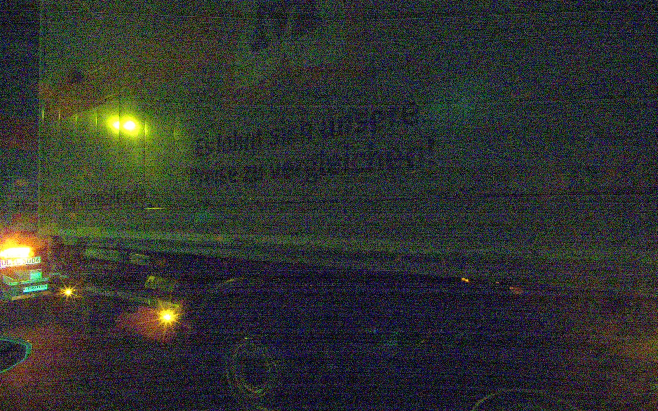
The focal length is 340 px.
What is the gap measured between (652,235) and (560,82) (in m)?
0.59

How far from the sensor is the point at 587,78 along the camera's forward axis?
3.71ft

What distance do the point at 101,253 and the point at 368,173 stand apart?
287 centimetres

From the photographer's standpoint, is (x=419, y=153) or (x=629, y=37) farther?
(x=419, y=153)

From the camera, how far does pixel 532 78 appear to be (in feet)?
4.40

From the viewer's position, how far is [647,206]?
1.08 meters

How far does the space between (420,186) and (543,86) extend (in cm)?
57

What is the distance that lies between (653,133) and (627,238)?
0.37m

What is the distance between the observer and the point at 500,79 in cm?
129

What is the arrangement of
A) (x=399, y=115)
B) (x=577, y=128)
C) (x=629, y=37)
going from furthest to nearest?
(x=399, y=115)
(x=577, y=128)
(x=629, y=37)

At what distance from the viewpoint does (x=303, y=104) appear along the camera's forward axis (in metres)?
1.79

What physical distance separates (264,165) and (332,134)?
1.53 ft

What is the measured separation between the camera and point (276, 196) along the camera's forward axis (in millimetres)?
2033

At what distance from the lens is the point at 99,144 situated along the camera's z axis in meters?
3.15

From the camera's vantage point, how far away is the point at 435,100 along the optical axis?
143 centimetres

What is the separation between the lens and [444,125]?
1.36 m

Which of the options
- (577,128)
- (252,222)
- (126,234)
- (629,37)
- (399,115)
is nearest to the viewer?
(629,37)

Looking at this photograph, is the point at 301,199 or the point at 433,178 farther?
the point at 301,199

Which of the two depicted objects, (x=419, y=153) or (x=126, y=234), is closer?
(x=419, y=153)

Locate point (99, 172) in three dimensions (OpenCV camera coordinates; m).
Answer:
(-2.16, -0.36, 3.16)

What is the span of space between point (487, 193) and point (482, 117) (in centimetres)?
30

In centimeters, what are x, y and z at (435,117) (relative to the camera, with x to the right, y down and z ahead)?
(44, -37, 139)

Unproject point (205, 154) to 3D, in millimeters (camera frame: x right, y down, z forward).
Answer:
(-827, -369, 2238)
